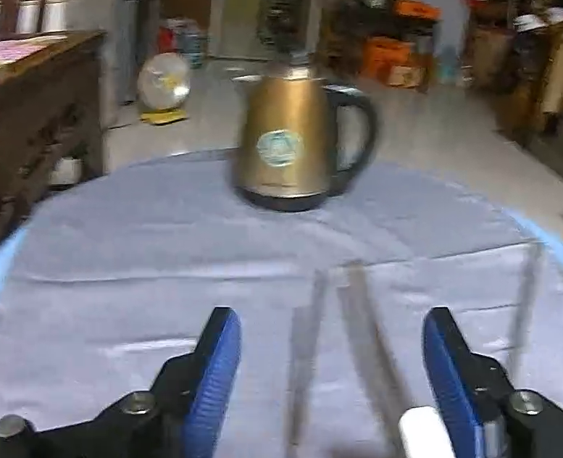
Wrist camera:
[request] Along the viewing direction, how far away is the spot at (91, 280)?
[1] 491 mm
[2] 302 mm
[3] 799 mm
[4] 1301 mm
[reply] [1] 491 mm
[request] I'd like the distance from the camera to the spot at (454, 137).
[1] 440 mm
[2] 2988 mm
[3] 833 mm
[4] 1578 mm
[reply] [2] 2988 mm
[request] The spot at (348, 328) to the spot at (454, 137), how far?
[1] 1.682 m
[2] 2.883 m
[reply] [2] 2.883 m
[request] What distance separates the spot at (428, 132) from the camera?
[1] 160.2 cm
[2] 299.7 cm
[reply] [2] 299.7 cm
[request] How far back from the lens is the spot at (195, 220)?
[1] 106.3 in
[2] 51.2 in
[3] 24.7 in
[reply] [3] 24.7 in
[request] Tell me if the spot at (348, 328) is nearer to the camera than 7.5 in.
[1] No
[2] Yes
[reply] [1] No
